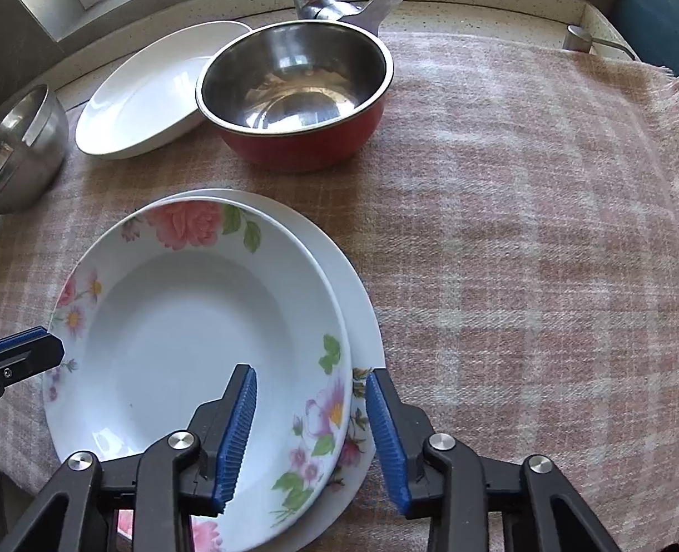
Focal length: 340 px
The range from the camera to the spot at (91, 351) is 163 mm.
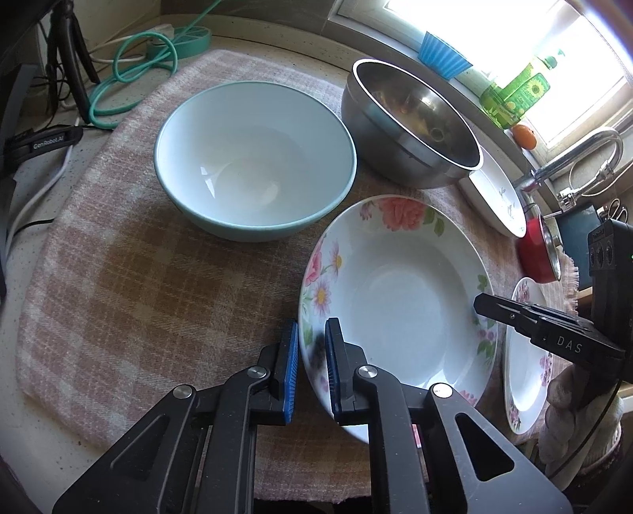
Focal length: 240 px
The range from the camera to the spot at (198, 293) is 135 mm.
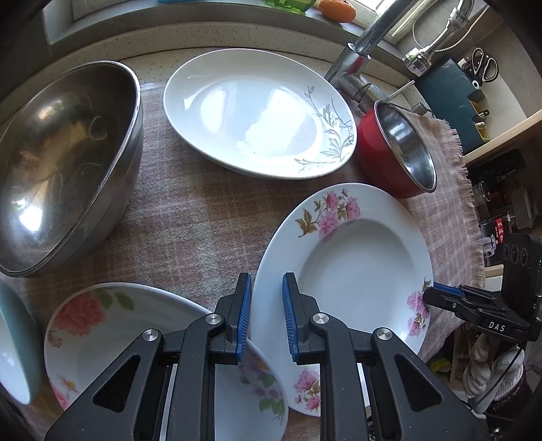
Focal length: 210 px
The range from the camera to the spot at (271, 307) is 121 mm.
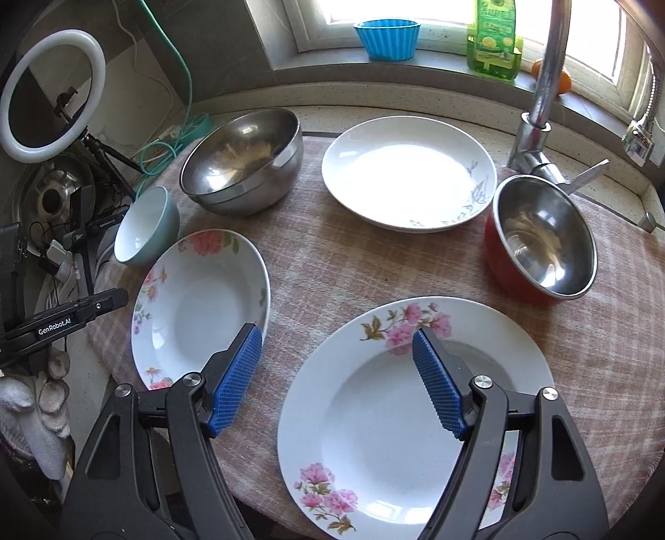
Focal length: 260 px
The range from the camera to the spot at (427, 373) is 92 mm.
